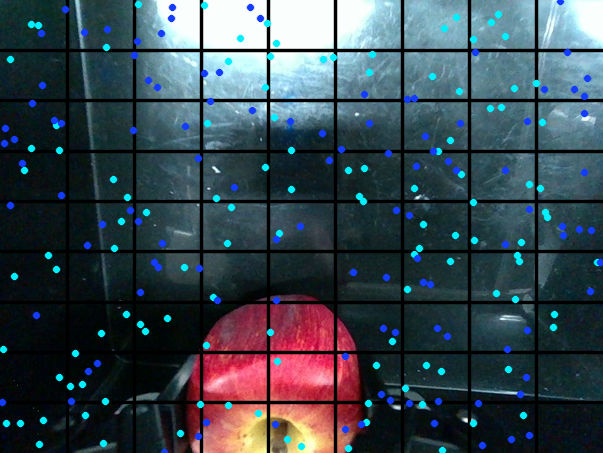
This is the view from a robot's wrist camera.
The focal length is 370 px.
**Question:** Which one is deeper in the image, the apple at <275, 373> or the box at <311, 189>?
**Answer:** The box

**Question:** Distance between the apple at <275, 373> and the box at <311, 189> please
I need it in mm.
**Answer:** 81 millimeters

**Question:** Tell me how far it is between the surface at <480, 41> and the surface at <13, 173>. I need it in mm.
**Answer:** 178 millimeters

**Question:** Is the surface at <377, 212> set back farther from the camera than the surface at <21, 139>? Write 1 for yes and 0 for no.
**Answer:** 1

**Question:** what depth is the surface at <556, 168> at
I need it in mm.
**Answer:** 162 millimeters

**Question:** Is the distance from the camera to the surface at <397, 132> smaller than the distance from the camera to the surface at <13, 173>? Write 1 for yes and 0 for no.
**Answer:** 0

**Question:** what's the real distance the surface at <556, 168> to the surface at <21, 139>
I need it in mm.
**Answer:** 213 millimeters

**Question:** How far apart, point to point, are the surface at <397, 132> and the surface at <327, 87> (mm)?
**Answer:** 35 millimeters

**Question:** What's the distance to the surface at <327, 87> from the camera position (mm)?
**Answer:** 149 millimeters

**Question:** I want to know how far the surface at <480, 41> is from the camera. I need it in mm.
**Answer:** 142 millimeters

